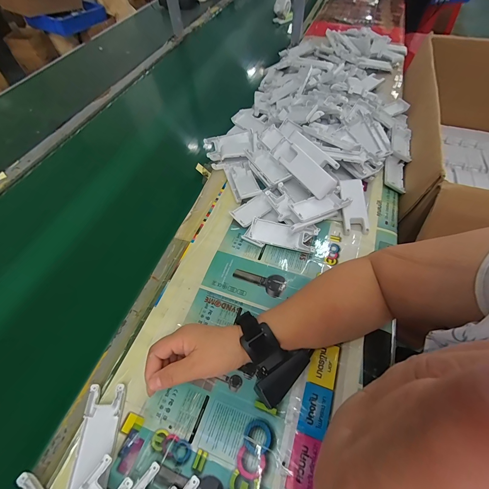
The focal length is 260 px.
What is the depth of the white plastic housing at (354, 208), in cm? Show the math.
Edges: (356, 178), (363, 233)
Actual size ~ 9.1 cm
Size in pixels = sqrt((363 - 356)**2 + (233 - 178)**2) = 55 px
Depth = focal length * actual size / size in pixels = 260 * 9.1 / 55 = 43.0 cm
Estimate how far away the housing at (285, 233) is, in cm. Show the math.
Edges: (245, 234), (314, 249)
Actual size ~ 11.4 cm
Size in pixels = sqrt((314 - 245)**2 + (249 - 234)**2) = 71 px
Depth = focal length * actual size / size in pixels = 260 * 11.4 / 71 = 41.7 cm
